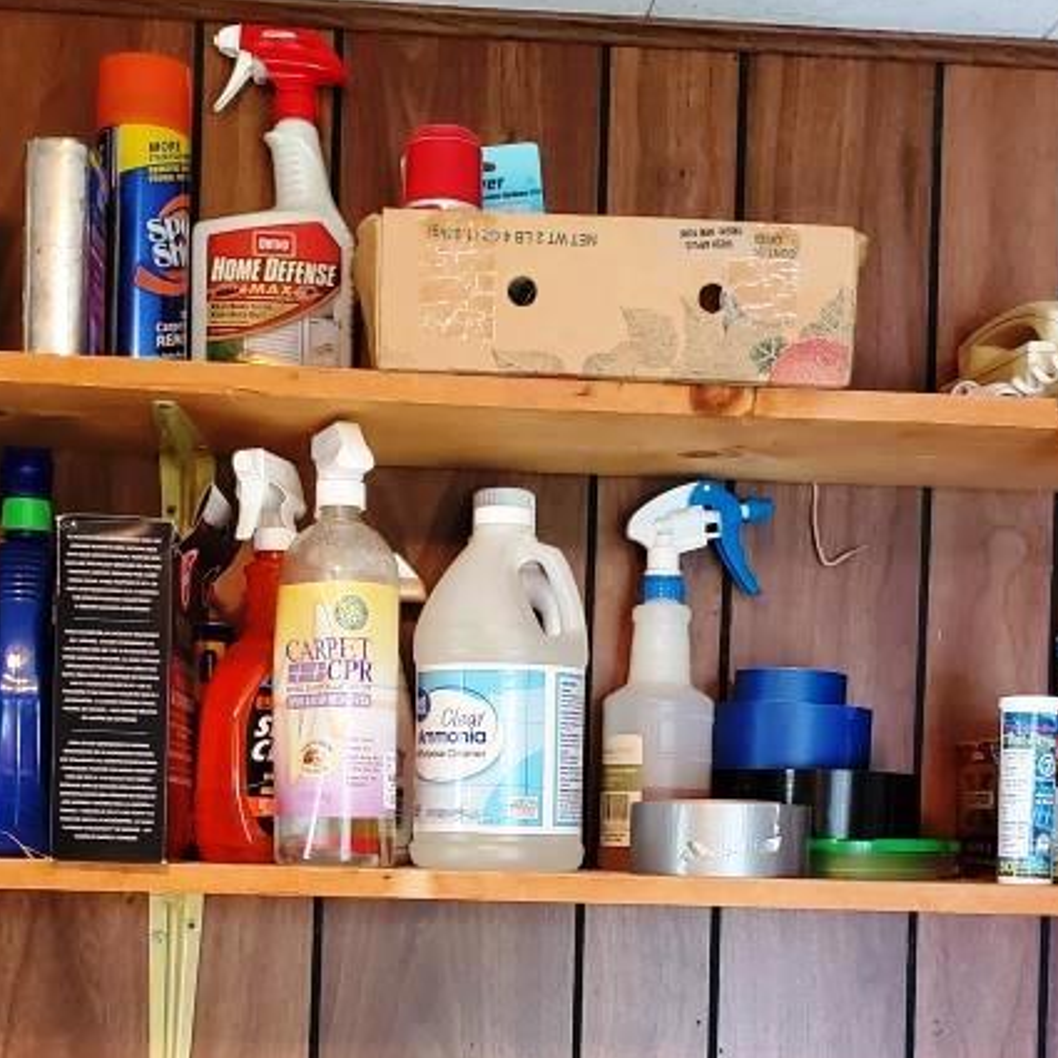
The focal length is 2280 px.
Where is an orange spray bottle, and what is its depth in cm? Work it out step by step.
Position in the image: (245, 675)
Opposite edges: (225, 860), (270, 451)
Size in the image = √((270 − 225)² + (860 − 451)²) = 411 px
Physical size ≈ 26.9 cm
Depth = focal length × physical size / size in the image = 2280 × 26.9 / 411 = 149.2 cm
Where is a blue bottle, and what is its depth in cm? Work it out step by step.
Position in the image: (18, 663)
Opposite edges: (13, 852), (23, 449)
Size in the image = √((23 − 13)² + (852 − 449)²) = 403 px
Physical size ≈ 26.0 cm
Depth = focal length × physical size / size in the image = 2280 × 26.0 / 403 = 147.1 cm
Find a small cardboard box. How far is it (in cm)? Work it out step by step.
Position in the image: (611, 299)
Opposite edges: (359, 290), (855, 304)
Size in the image = √((855 − 359)² + (304 − 290)²) = 496 px
Physical size ≈ 31.1 cm
Depth = focal length × physical size / size in the image = 2280 × 31.1 / 496 = 143.0 cm
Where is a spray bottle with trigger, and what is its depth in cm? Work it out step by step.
Position in the image: (655, 663)
Opposite edges: (621, 867), (708, 481)
Size in the image = √((708 − 621)² + (867 − 481)²) = 396 px
Physical size ≈ 27.7 cm
Depth = focal length × physical size / size in the image = 2280 × 27.7 / 396 = 159.5 cm
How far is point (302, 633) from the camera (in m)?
1.427
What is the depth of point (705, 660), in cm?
165.4
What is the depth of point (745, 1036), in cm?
165.8
